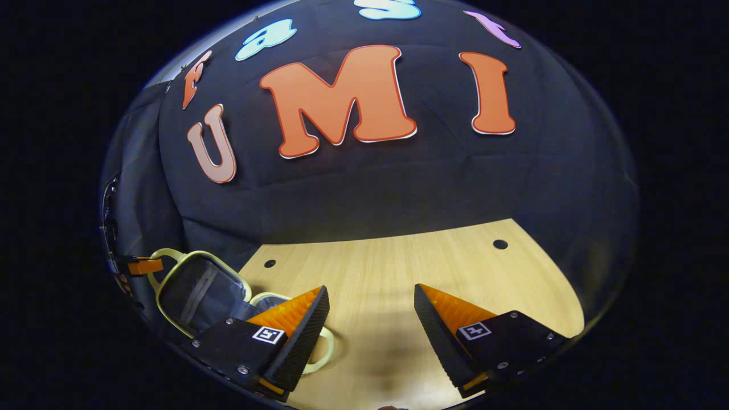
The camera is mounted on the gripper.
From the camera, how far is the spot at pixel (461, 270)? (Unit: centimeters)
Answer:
Maybe 44.5 centimeters.
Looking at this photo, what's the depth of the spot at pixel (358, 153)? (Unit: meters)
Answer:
Roughly 0.445 meters from the viewpoint.
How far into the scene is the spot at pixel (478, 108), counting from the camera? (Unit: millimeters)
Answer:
342 millimeters.
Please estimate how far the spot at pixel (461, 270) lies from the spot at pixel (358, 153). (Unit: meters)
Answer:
About 0.460 meters apart.
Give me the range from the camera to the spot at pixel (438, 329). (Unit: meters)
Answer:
Somewhere near 0.080 meters.
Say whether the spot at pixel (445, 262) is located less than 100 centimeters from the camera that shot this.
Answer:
Yes.
